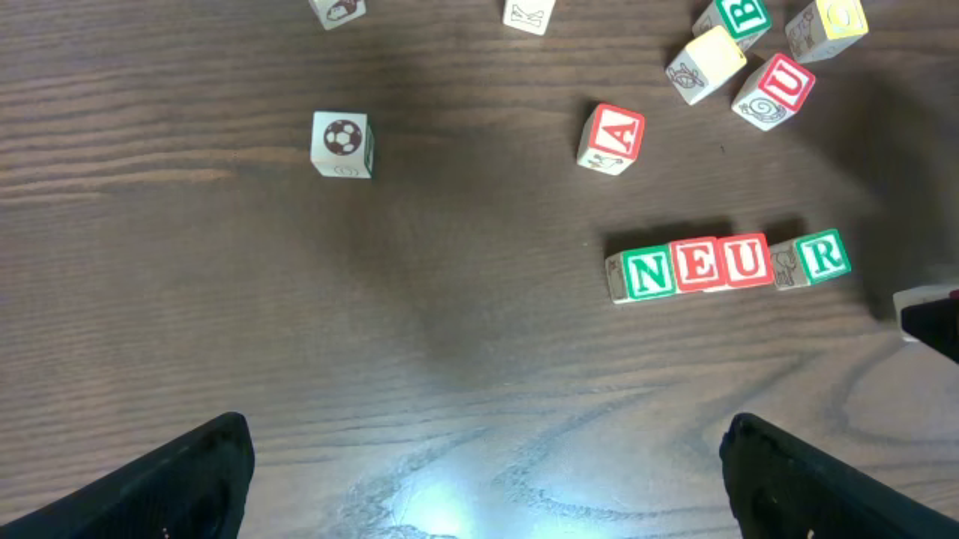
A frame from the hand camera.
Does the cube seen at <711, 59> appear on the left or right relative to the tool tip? right
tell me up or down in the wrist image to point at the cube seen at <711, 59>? up
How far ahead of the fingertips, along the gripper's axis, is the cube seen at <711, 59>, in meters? 0.255
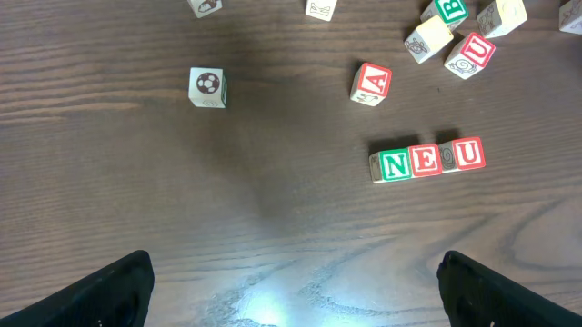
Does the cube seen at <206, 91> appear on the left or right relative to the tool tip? left
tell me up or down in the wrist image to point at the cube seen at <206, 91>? up
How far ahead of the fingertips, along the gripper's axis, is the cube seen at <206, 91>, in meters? 0.205
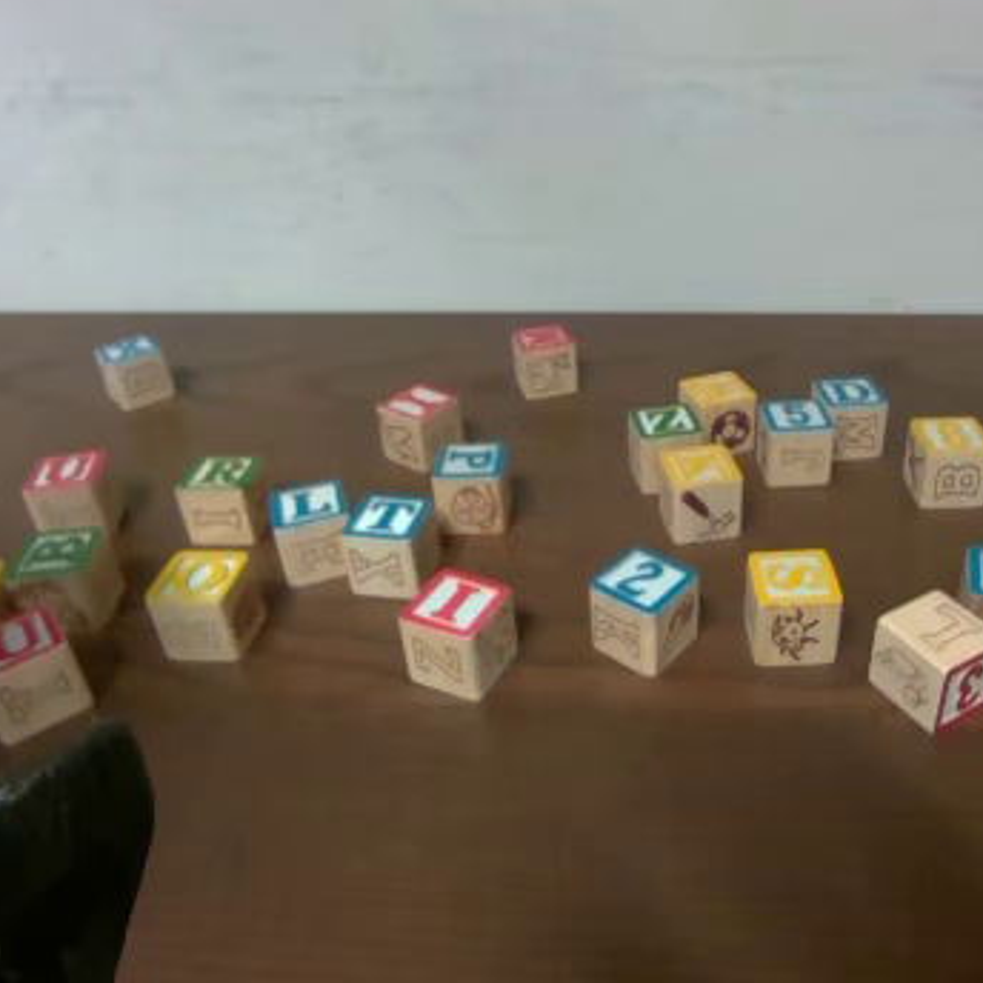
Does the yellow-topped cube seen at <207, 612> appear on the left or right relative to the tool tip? left
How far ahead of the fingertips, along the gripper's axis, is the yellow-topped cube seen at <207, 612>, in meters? 0.209
